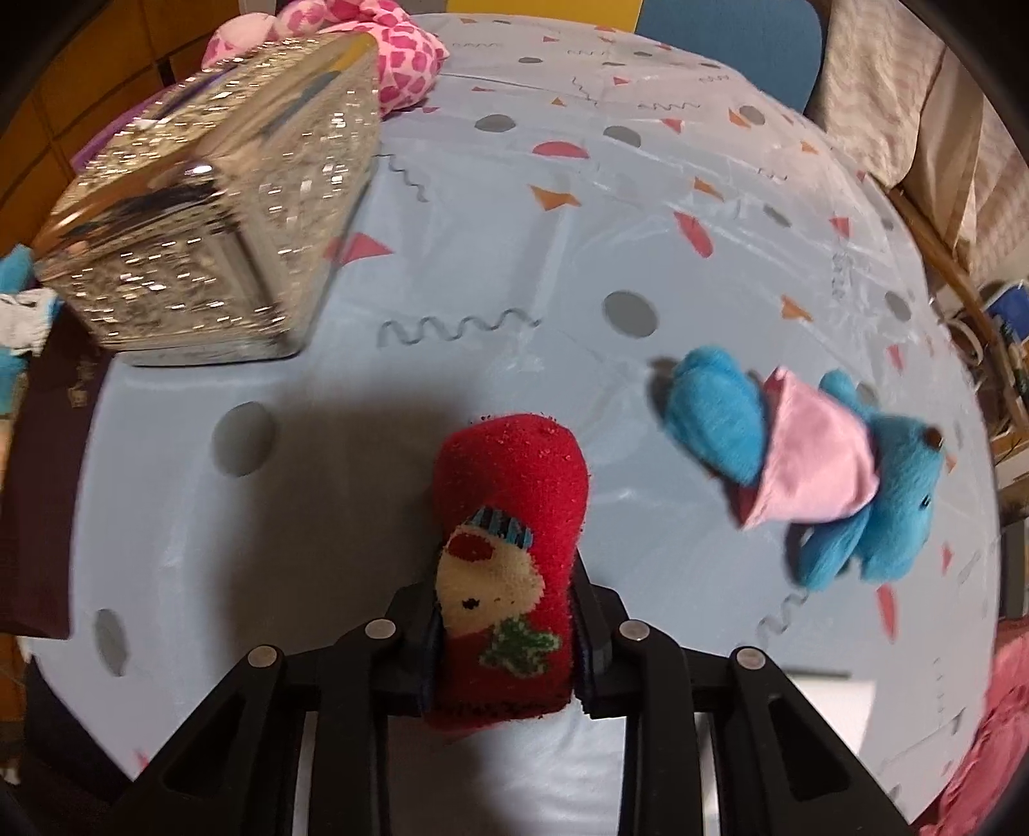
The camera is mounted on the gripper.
depth of the ornate silver tissue box (centimetres) = 7.7
far object the small blue plush at (719, 413) vs the red sock = small blue plush
the red sock - width (centimetres) = 3.1
